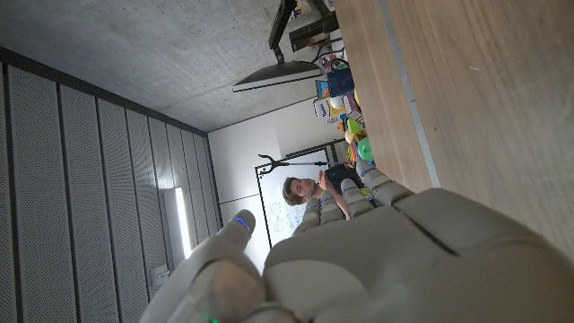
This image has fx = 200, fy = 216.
- i need the depth for the spot at column 93, row 61
- approx. 121.4 cm
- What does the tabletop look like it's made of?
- It looks like it's made of wood.
- How far does the camera sit from the spot at column 421, row 39?
- approx. 20.1 cm
- Pick the nearer of the spot at column 371, row 100 and the table at column 484, row 100.
- the table at column 484, row 100
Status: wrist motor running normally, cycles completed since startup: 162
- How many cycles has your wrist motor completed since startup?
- 162 cycles.
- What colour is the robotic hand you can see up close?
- It's grey.
- Between the spot at column 338, row 69 and the spot at column 170, row 84, which is nearer the lens?
- the spot at column 338, row 69
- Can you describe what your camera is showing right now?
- I see a sideways view of a room with my grey robotic hand in front, a wooden tabletop with a monitor and colourful items, and a person near a whiteboard in the background.
